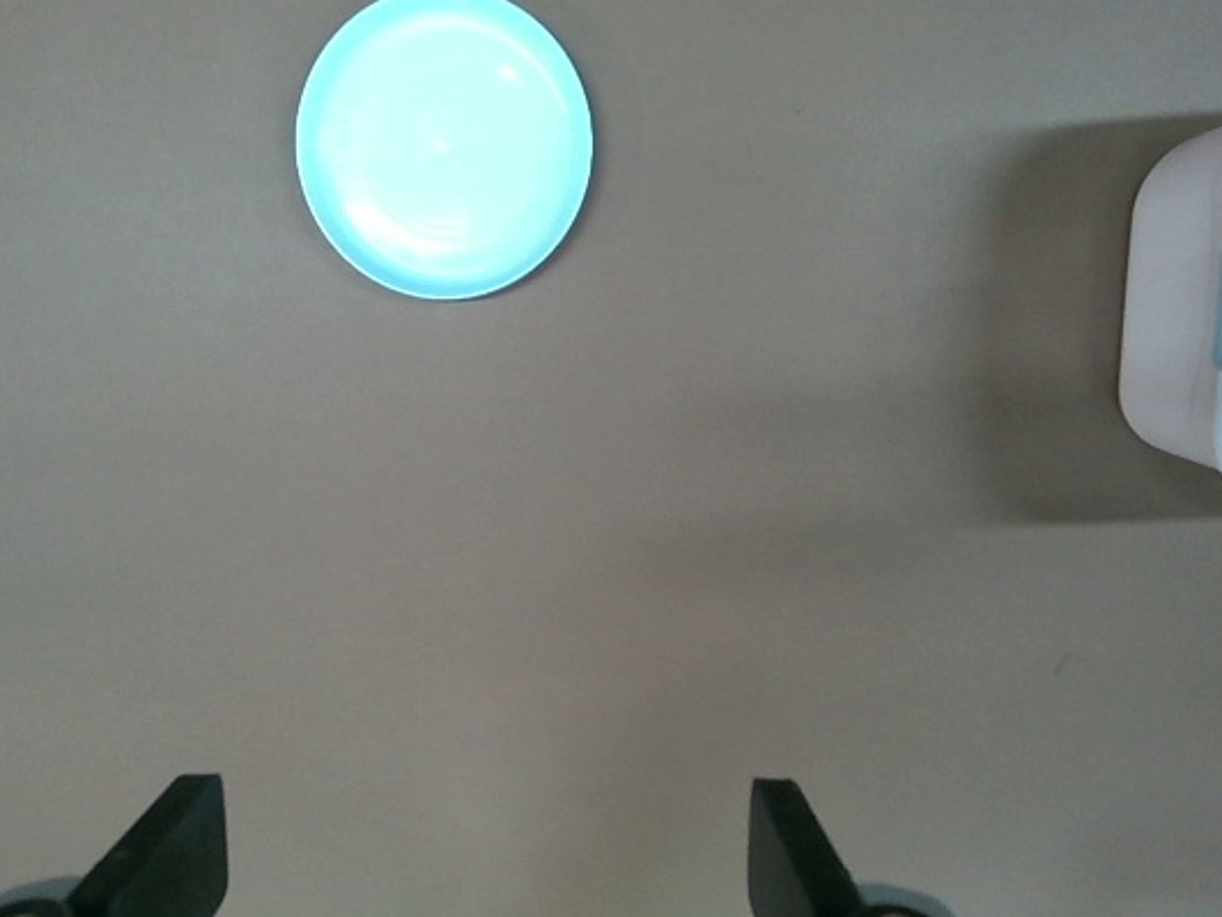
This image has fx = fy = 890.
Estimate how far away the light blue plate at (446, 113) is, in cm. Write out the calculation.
True size ≈ 18.3 cm
Edges: (297, 142), (591, 142)
Size in the image = 591 − 297 = 294 px
Distance = focal length × true size / size in the image = 890 × 18.3 / 294 = 55.4 cm
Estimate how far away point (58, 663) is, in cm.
65.2
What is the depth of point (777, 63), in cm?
54.7
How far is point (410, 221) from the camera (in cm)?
56.9
